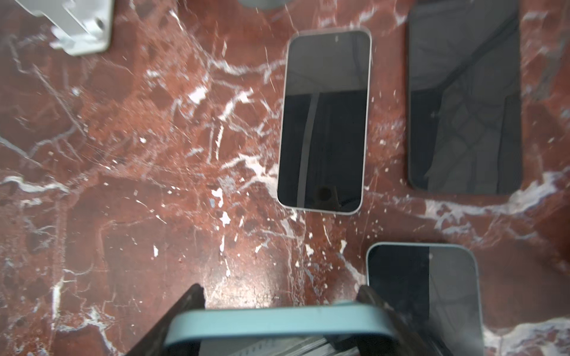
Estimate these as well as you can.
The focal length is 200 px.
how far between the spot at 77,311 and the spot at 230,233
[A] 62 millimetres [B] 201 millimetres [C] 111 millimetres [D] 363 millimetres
B
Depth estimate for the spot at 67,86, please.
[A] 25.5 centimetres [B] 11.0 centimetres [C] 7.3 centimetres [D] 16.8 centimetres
A
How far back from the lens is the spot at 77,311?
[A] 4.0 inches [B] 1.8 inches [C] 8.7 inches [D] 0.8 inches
C
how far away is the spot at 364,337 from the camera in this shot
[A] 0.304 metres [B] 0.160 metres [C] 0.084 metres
C
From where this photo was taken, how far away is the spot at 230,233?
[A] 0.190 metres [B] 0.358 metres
A
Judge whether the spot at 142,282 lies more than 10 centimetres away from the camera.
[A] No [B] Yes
B
